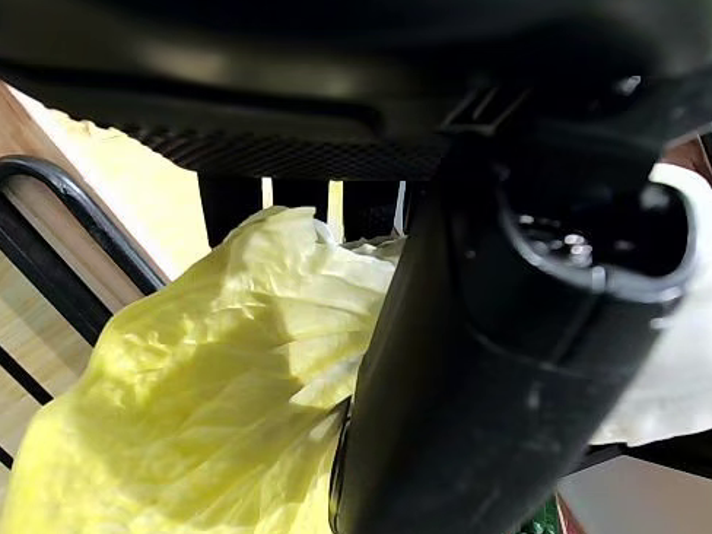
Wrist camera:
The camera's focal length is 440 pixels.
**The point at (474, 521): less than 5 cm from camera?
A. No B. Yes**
A

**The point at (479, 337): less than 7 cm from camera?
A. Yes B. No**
A

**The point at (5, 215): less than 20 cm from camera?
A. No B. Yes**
A

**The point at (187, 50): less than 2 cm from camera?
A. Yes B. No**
B

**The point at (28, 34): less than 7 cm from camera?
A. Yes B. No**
A

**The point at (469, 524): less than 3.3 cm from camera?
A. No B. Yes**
A

